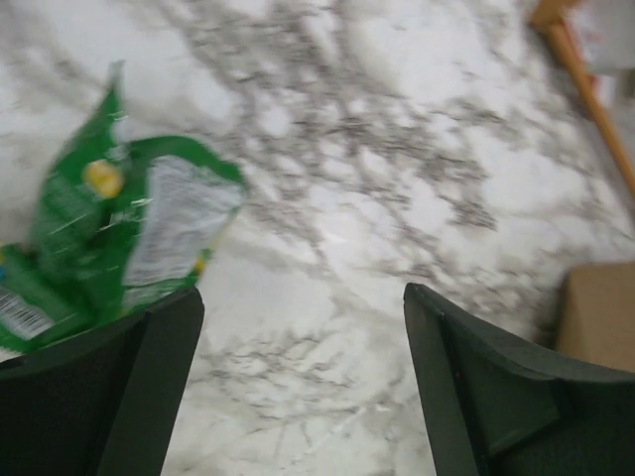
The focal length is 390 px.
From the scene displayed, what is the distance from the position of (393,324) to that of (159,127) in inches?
9.49

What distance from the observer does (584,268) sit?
466 mm

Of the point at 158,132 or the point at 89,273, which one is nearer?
the point at 89,273

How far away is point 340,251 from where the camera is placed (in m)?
0.302

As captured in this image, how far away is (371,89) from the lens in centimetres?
29.2

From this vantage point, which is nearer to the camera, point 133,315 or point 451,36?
point 133,315

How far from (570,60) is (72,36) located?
1.363ft

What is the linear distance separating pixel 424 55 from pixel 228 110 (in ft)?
0.562

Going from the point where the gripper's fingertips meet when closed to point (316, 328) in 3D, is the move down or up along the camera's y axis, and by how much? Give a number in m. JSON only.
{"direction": "down", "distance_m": 0.048}

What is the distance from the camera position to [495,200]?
1.262ft

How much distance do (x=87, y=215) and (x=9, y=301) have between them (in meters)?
0.059

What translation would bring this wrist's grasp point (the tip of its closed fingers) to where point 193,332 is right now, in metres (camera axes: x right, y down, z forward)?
(-0.038, 0.013, -0.011)

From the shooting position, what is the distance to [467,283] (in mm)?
383

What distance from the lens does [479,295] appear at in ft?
1.298

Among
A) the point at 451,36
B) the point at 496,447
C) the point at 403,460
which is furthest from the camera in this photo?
the point at 403,460

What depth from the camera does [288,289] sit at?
11.21 inches

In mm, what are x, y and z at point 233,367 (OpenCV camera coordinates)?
(-62, 88, 274)

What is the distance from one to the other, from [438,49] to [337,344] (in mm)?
256

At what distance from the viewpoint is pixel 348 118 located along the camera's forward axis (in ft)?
0.940

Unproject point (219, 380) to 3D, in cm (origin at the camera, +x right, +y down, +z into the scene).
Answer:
(-7.1, 9.5, 27.0)

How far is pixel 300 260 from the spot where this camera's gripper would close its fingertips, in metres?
0.137

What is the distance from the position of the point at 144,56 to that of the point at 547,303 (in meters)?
0.478

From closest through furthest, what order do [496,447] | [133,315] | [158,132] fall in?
[496,447], [133,315], [158,132]

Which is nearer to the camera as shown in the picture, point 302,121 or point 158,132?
point 158,132

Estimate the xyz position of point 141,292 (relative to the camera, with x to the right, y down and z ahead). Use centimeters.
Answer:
(-9.1, 2.5, 19.6)

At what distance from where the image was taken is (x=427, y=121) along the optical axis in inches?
12.76

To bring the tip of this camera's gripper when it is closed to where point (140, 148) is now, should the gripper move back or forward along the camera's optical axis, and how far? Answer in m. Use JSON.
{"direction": "forward", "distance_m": 0.053}
